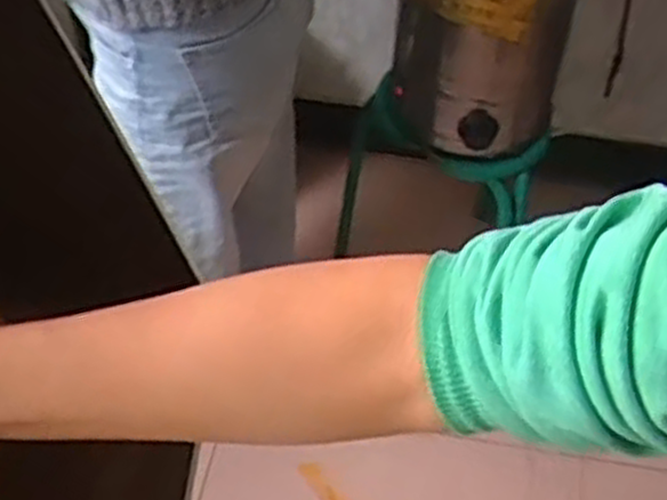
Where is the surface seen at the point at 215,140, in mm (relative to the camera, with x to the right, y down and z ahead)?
(-130, -120, 975)

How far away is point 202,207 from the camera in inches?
42.04

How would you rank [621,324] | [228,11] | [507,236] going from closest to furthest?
[621,324] → [507,236] → [228,11]

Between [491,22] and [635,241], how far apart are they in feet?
2.725

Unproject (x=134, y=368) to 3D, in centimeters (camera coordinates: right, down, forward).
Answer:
(-7.9, 4.6, 35.6)

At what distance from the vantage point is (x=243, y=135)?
3.350 feet

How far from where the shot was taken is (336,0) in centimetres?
165.4

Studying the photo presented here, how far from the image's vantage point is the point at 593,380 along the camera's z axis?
0.987ft

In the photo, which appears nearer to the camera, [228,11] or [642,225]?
[642,225]

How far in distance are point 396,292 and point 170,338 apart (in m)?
0.093

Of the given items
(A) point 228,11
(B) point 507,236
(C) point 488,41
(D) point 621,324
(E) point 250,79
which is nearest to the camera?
(D) point 621,324

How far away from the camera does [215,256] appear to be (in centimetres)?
113.5

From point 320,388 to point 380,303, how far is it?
4.3 cm

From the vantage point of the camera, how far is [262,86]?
1000 millimetres

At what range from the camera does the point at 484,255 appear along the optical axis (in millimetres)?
342

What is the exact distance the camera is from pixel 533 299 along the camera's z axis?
0.306m

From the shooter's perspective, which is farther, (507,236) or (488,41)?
(488,41)

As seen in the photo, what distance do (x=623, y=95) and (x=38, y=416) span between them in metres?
1.448

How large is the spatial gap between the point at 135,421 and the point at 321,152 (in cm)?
143.4

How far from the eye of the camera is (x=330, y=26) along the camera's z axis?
169.4 cm

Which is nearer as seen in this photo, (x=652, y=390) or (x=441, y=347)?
(x=652, y=390)

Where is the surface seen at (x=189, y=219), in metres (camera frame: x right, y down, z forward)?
(-0.175, -0.037, 1.081)

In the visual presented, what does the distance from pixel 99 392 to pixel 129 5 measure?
1.862 ft
